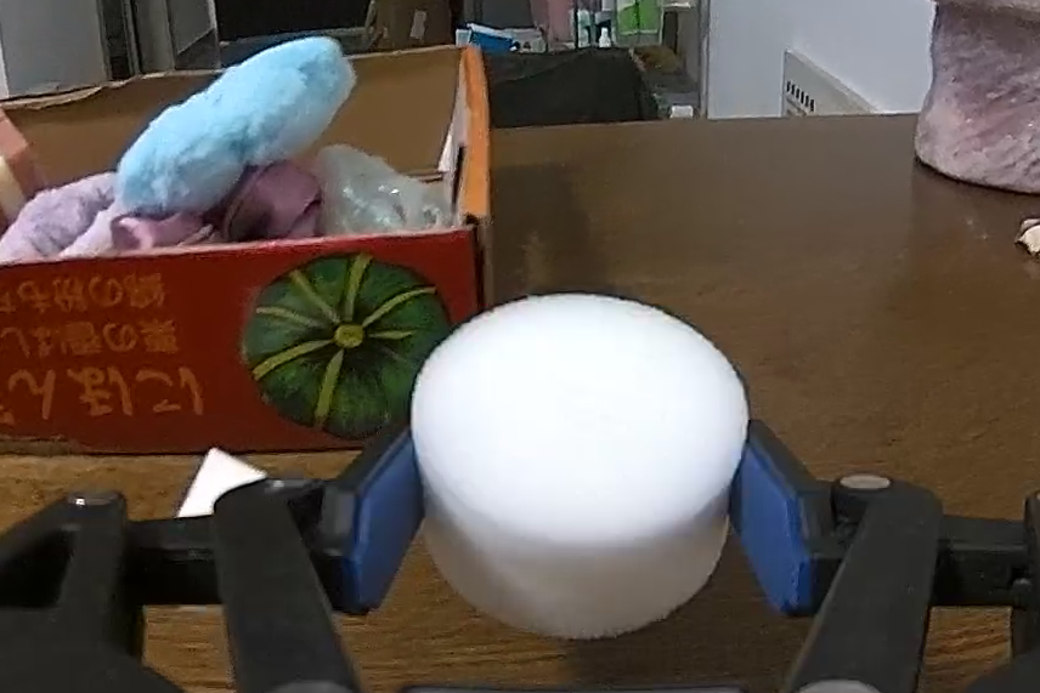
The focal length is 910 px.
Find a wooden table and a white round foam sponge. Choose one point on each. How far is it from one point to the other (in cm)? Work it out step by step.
Wooden table: at (942, 324), depth ~ 32.4 cm
White round foam sponge: at (580, 452), depth ~ 12.5 cm
Offset in the image plane ~ 13.8 cm
Depth offset = 32.4 - 12.5 = 19.9 cm
Distance = sqrt(offset in the image plane**2 + depth offset**2) = sqrt(13.8**2 + 19.9**2) = 24.2 cm
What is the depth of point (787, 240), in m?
0.394
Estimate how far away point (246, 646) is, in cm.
6.3
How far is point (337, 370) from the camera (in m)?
0.248
